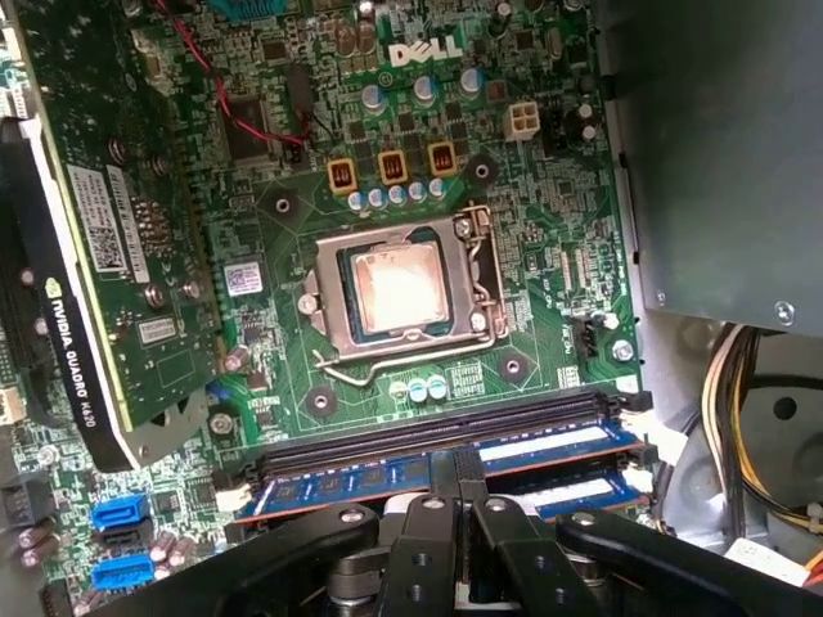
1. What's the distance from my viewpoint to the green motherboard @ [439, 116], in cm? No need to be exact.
About 19 cm
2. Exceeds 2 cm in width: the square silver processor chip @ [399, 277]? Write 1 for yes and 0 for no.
1
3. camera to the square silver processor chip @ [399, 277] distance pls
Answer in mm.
About 187 mm
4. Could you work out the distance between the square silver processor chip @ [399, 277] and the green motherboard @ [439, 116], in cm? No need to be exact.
About 6 cm
